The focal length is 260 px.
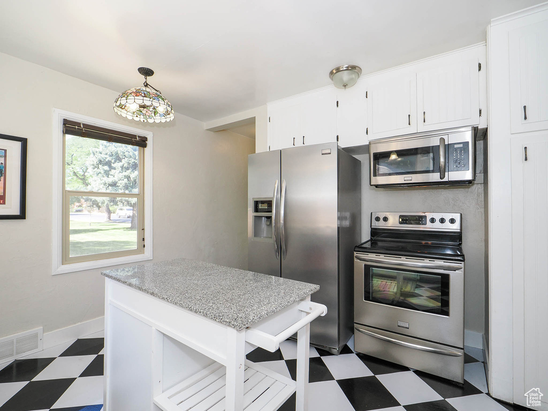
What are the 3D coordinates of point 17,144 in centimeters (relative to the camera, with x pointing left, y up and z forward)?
(204, 49, 211)

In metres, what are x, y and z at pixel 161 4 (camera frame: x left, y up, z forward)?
(0.66, 1.18, 1.55)

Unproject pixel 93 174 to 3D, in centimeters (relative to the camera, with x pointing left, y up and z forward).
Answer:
(176, 30, 258)

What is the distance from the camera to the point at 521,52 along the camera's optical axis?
1.60 m

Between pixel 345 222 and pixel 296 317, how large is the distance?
1.27m

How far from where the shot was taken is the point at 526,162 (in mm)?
1559

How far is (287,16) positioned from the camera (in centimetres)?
166

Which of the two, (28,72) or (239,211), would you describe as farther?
(239,211)

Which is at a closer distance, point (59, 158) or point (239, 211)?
point (59, 158)

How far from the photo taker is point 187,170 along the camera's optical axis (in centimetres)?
335

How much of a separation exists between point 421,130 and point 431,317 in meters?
1.39

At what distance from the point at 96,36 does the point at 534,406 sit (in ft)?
11.9

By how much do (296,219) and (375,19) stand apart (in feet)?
4.93

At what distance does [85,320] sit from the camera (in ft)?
8.20

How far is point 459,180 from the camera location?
1.94 meters

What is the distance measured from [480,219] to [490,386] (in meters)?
1.21

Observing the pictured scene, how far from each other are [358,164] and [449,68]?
3.30ft

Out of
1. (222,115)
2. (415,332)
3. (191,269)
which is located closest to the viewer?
(191,269)

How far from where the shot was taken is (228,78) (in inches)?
95.3

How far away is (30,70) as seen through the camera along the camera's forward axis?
7.10 feet

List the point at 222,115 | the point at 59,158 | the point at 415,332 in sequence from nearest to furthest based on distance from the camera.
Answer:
the point at 415,332
the point at 59,158
the point at 222,115

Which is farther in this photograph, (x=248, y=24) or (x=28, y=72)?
(x=28, y=72)

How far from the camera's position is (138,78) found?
2.45 m
